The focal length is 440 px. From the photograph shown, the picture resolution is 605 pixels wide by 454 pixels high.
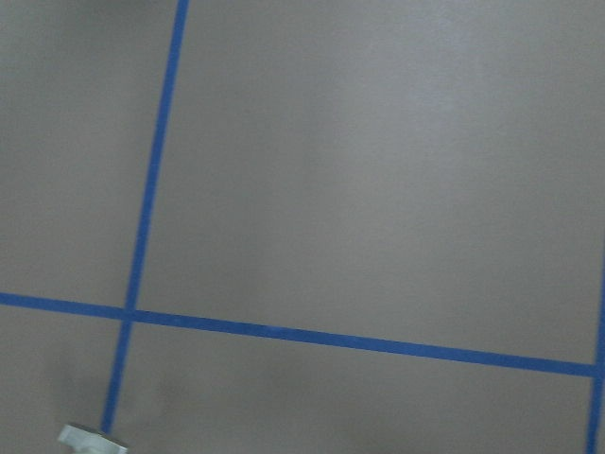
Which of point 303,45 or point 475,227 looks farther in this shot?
point 303,45

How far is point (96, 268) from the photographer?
37.1 cm

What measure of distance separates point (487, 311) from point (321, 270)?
13.8 centimetres

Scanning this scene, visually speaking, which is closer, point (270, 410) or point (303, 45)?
point (270, 410)

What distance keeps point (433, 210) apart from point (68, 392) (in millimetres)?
340

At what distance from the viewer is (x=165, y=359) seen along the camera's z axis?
361 millimetres

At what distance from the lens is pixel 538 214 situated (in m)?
0.361

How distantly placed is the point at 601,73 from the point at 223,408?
16.75 inches

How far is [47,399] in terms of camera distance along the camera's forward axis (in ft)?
1.186

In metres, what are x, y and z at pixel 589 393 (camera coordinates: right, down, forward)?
(0.228, 0.134, 0.346)

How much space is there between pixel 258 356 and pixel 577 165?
1.015 ft

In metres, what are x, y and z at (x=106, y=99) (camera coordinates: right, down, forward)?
(-0.175, -0.112, 0.387)

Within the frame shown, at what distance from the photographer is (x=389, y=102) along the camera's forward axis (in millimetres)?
376

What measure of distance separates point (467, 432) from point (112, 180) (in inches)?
14.23

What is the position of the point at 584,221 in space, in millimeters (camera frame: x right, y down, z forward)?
(233, -3, 359)

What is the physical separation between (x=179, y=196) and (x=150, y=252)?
5.3cm

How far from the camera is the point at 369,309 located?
359mm

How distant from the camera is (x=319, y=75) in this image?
0.382 m

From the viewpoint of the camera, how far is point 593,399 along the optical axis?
34.5 centimetres

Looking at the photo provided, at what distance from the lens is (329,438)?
0.350 meters

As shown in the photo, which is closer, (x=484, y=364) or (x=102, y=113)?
(x=484, y=364)
